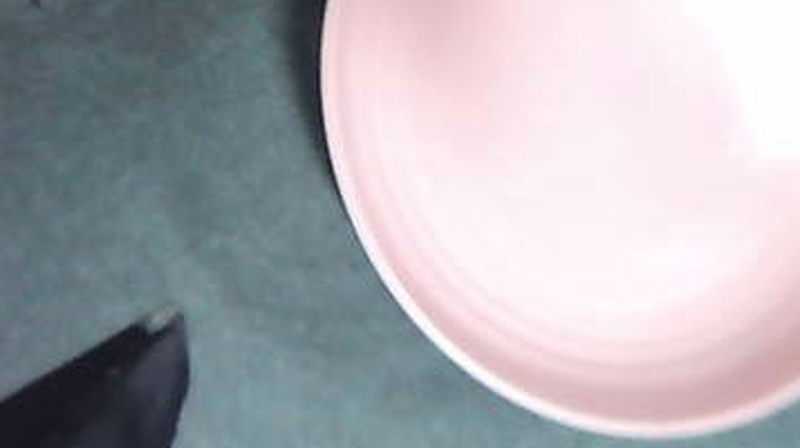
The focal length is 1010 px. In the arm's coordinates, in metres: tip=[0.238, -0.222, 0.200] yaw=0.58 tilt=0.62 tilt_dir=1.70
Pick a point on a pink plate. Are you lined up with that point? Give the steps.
Pink plate: at (642, 59)
Going straight down, the gripper lands at: (357, 308)
Error right in the image ≈ 0.085 m
Error up in the image ≈ 0.076 m
Image right, in the arm's axes = (cos(yaw), sin(yaw)) = (cos(0.58), sin(0.58)) = (0.836, 0.548)
Image up, in the arm's axes = (-sin(yaw), cos(yaw)) = (-0.548, 0.836)
Move = error right × image right + error up × image up = 0.085 × (0.836, 0.548) + 0.076 × (-0.548, 0.836) = (0.029, 0.110) m
Goal = tip + move = (0.238, -0.222) + (0.029, 0.110) = (0.267, -0.112) m
Length of the move = √(0.029² + 0.110²) = 0.114 m
Lined up (within 0.02 m)? 0.114 ≥ 0.02, so no
